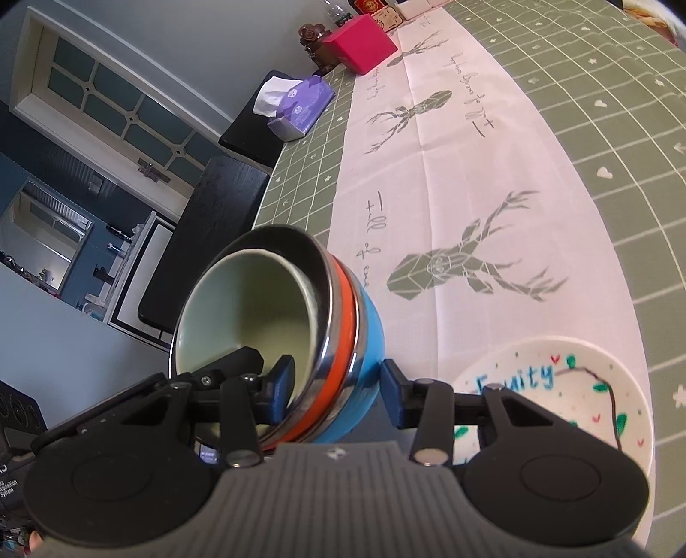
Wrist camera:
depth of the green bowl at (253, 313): 7 inches
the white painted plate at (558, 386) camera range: 6 inches
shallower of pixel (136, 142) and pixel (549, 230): pixel (549, 230)
